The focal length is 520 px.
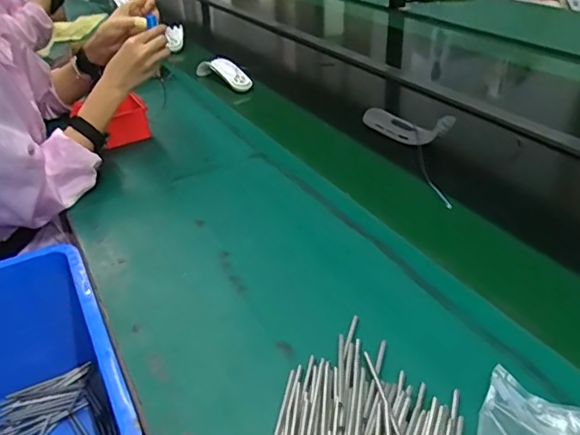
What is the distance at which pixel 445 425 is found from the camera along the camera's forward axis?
465 millimetres

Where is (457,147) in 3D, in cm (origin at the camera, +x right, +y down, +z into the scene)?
(29.3, -12.3, 92.2)

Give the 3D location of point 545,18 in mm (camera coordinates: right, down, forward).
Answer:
(1049, -818, 2172)

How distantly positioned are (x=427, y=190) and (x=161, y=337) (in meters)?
0.46

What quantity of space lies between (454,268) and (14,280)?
63.9 cm

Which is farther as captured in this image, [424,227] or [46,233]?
[46,233]

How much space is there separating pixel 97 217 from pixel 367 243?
413 mm

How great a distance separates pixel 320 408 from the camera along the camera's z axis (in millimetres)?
483

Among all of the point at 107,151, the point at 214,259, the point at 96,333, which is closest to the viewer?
the point at 96,333

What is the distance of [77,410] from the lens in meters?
0.80

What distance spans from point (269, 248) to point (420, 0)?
157.7cm

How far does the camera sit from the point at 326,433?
1.511 feet

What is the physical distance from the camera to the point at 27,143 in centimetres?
74.7

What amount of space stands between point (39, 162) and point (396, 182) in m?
0.55

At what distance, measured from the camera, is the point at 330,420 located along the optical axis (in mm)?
471

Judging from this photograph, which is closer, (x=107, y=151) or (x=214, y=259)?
(x=214, y=259)

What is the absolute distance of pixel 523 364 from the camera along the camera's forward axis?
0.56m

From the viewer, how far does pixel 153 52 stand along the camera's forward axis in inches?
35.37

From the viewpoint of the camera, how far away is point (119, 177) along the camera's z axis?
906mm

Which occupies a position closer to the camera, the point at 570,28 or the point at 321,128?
the point at 321,128

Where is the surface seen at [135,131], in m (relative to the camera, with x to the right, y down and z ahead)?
(-0.301, -0.168, 1.013)

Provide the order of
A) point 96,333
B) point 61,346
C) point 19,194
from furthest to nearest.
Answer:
point 61,346 > point 19,194 > point 96,333

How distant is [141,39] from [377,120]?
0.46 metres
